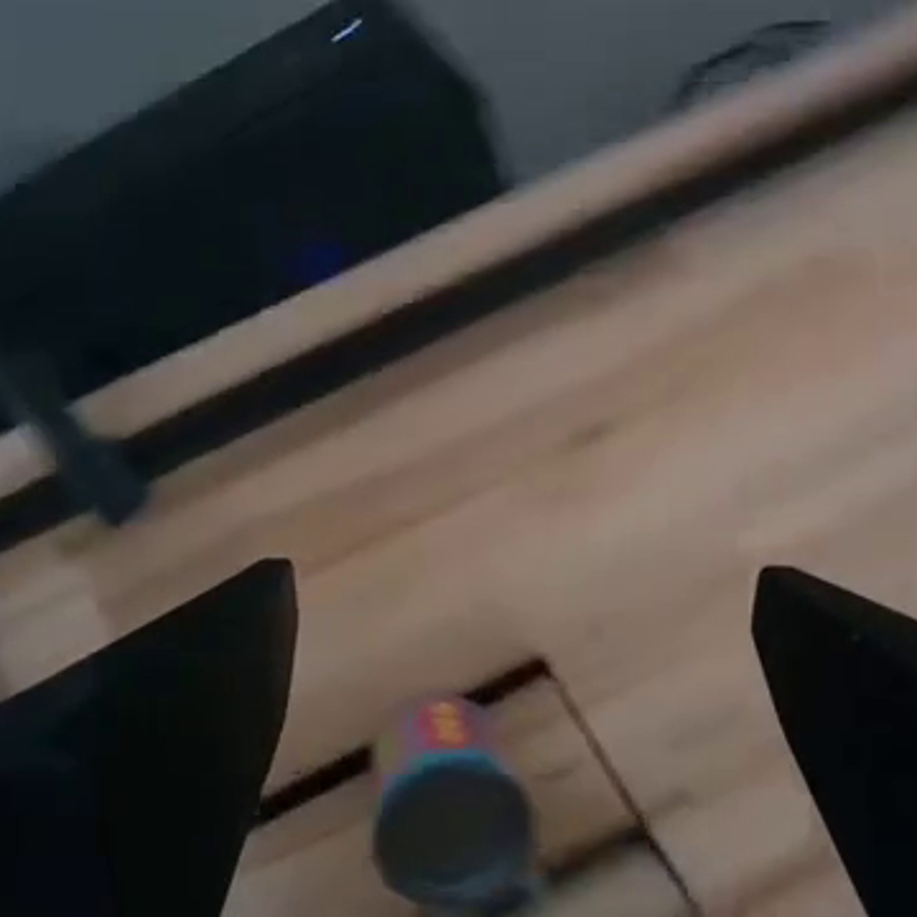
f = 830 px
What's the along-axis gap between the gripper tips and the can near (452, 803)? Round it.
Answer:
Still 15 cm.
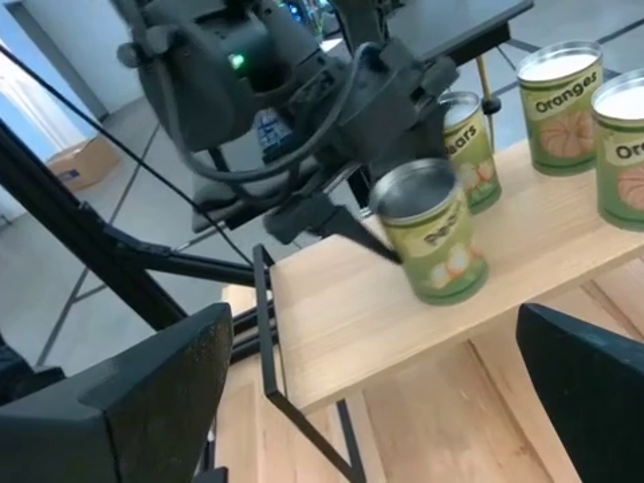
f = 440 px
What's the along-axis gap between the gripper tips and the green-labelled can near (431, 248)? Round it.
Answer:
Still 20 cm.
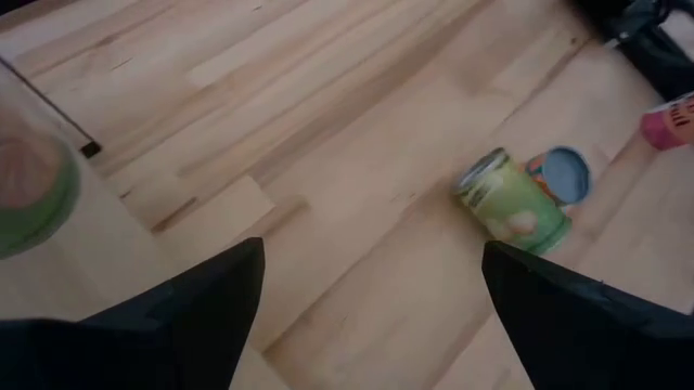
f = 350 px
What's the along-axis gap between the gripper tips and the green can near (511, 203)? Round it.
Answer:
Still 22 cm.
